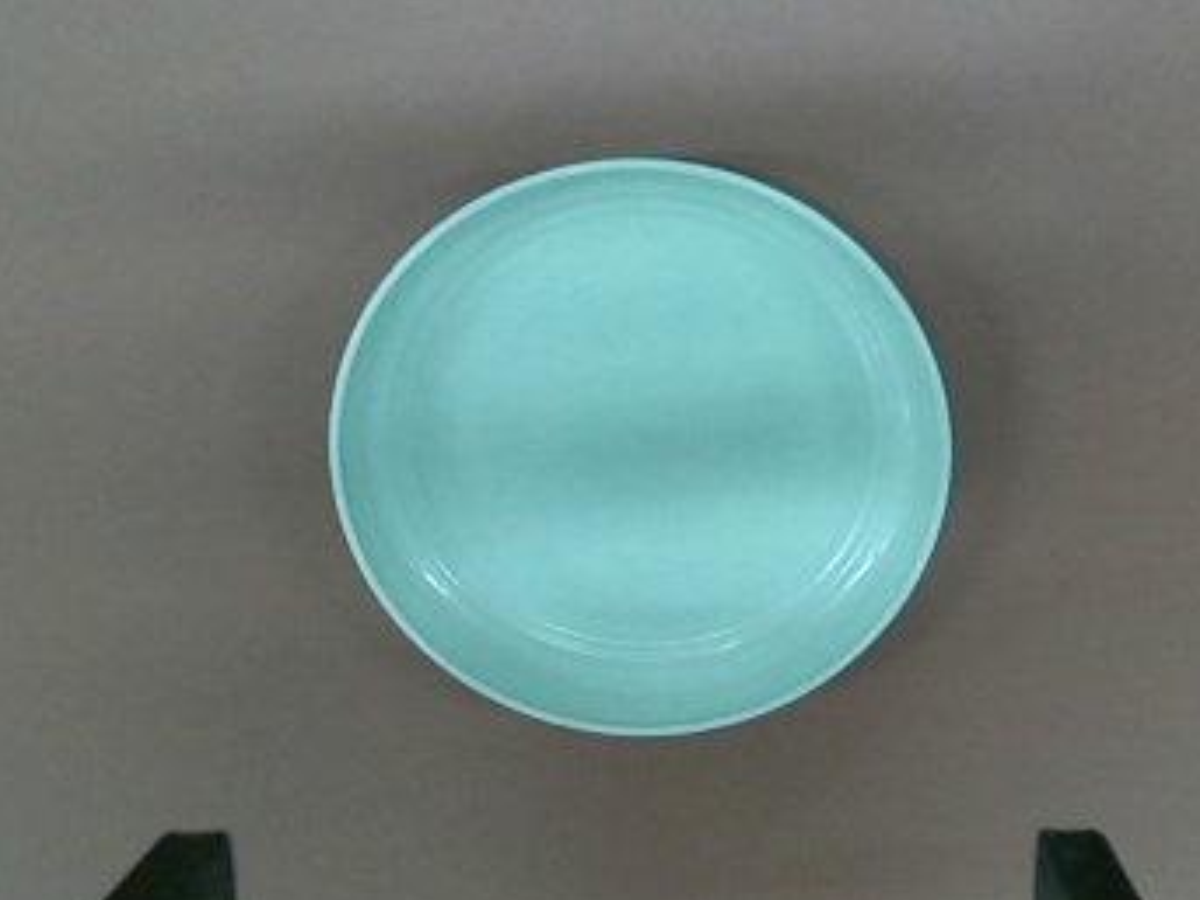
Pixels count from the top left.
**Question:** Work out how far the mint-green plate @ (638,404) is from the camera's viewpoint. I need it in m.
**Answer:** 0.452 m.

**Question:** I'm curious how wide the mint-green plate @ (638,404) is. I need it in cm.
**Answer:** 19.8 cm.

